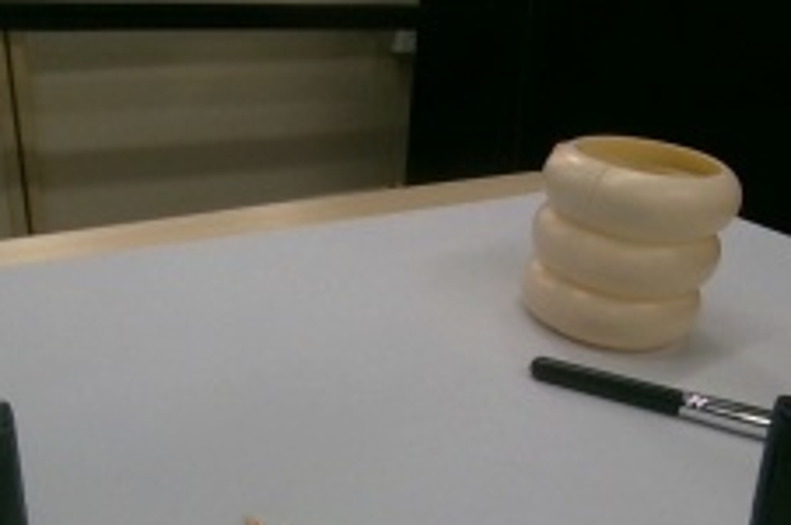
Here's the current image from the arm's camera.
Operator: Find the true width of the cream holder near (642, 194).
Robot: ~96mm
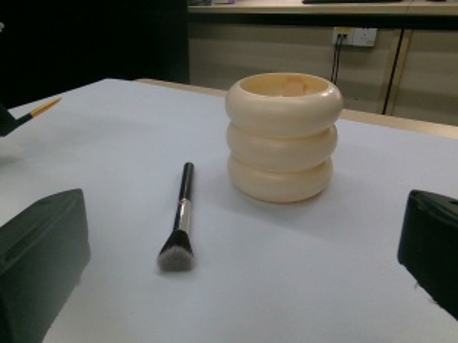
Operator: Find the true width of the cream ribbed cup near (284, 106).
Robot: ~95mm
